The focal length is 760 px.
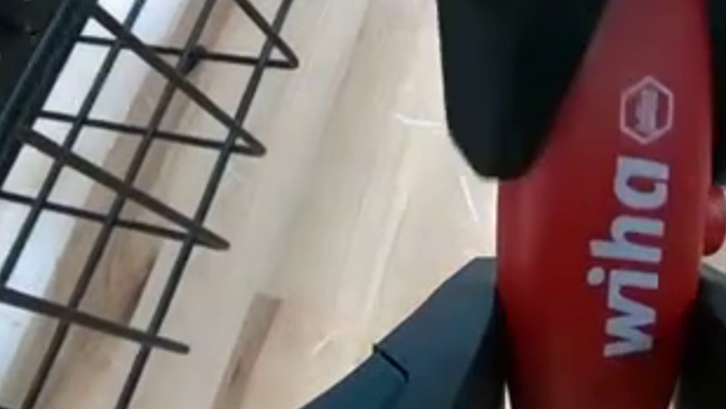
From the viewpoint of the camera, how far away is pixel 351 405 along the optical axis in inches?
2.64

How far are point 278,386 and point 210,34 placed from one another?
0.488 ft

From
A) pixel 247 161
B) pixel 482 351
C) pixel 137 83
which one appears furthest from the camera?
pixel 137 83

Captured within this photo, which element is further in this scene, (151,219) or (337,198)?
(151,219)

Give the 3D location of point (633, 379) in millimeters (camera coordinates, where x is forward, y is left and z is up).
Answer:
(89, -33, -21)

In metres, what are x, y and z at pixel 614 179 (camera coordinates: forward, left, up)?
(0.083, -0.028, 0.003)

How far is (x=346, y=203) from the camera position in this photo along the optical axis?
0.859 ft

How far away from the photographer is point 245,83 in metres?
0.302

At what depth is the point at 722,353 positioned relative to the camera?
2.90 inches

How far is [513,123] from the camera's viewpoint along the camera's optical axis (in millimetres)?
81

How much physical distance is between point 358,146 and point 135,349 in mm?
101

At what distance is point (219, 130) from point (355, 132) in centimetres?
5.7

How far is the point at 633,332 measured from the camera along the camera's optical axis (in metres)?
0.087

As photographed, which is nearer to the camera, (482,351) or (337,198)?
(482,351)

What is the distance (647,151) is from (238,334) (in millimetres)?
200

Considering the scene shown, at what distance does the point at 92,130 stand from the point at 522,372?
0.267m

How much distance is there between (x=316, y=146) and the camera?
27.6 centimetres

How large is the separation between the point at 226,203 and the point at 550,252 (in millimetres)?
209

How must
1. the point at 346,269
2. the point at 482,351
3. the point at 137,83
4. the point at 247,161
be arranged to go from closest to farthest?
the point at 482,351
the point at 346,269
the point at 247,161
the point at 137,83

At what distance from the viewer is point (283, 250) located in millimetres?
266

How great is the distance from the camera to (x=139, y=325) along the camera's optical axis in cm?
28.1

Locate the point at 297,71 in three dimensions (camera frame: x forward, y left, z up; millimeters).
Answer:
(294, 24, 50)

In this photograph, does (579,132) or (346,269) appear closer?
(579,132)
